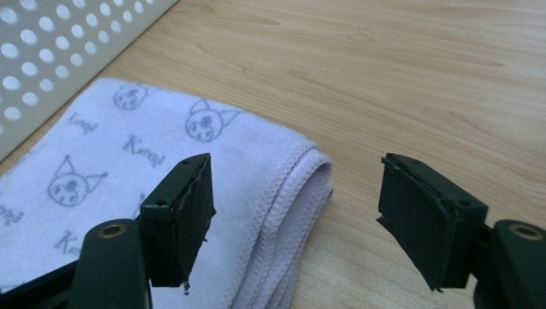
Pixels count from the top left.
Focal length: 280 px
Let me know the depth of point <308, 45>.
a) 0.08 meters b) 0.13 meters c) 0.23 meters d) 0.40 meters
c) 0.23 meters
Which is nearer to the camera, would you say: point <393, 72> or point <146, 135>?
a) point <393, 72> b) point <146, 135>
b) point <146, 135>
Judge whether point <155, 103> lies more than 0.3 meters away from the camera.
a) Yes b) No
b) No
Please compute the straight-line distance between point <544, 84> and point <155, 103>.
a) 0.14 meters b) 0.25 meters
b) 0.25 meters
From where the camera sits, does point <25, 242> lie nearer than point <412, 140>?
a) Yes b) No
a) Yes
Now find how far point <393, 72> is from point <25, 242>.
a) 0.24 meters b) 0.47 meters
a) 0.24 meters
